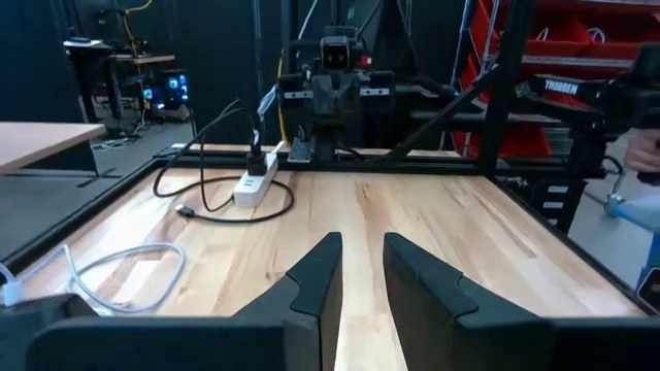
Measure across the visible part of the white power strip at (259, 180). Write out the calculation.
Physical size ≈ 4.9 cm
Opposite edges: (245, 173), (269, 185)
Size in pixels = √((269 - 245)² + (185 - 173)²) = 27 px
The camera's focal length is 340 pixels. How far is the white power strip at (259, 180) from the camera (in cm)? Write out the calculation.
Distance from the camera = focal length × physical size / size in pixels = 340 × 4.9 / 27 = 61.7 cm
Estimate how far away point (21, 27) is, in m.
2.420
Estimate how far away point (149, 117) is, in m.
4.445
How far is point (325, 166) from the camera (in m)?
0.742
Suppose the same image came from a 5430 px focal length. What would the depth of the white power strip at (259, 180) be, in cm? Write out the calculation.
Distance from the camera = focal length × physical size / size in pixels = 5430 × 4.9 / 27 = 985.4 cm
